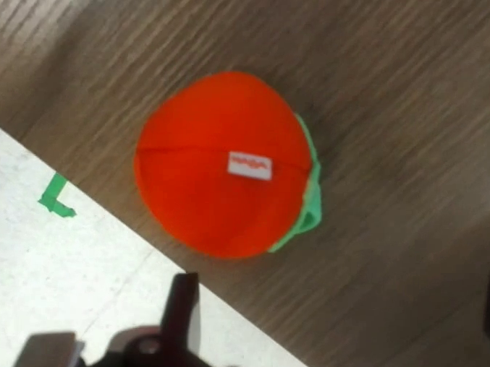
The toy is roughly 0.049 m across.
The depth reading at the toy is 0.135 m.
